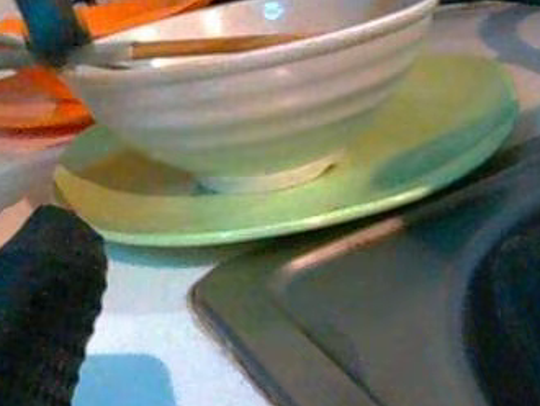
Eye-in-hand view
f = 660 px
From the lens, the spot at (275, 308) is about 8.2 inches away.
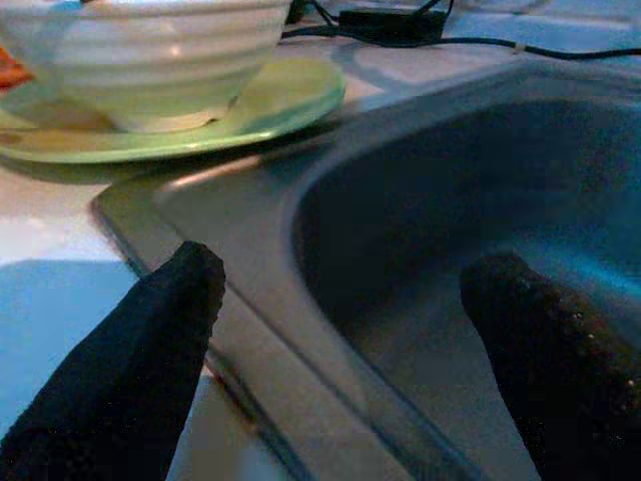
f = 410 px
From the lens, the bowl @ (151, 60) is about 6.8 inches away.
